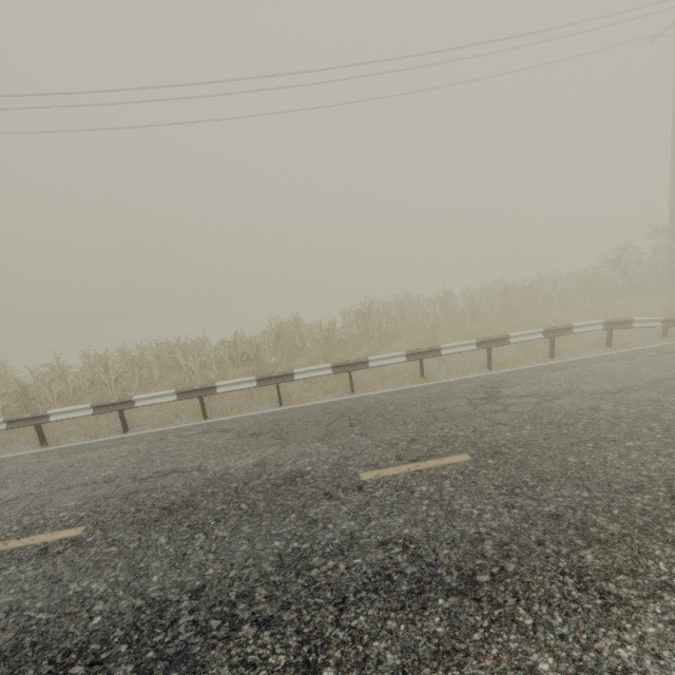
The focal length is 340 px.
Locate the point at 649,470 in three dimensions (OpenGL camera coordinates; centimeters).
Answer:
(418, -179, -453)

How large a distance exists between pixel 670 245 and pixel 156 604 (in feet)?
74.5

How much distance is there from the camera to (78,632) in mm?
3402

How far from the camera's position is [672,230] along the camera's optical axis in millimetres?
15766

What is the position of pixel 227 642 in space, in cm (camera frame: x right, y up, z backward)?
(-102, -283, -313)

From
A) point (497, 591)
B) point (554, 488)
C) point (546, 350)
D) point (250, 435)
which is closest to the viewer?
point (497, 591)

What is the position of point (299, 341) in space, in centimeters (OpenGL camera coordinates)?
(-150, -14, -1312)

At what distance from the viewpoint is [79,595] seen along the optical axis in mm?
3816

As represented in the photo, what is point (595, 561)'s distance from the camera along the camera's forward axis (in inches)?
135

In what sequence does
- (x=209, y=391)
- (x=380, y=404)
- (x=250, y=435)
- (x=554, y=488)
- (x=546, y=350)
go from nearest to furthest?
(x=554, y=488) → (x=250, y=435) → (x=380, y=404) → (x=209, y=391) → (x=546, y=350)

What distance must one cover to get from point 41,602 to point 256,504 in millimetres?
2482

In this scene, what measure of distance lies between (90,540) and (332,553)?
3.44m

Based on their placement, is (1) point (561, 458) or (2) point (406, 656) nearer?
(2) point (406, 656)

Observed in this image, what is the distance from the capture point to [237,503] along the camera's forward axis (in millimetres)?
4992

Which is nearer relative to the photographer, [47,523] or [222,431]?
[47,523]

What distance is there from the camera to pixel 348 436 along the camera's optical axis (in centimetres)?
656

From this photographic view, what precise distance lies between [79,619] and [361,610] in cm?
296

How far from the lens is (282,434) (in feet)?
23.2

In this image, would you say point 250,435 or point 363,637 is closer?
point 363,637

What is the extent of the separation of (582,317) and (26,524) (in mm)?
17202
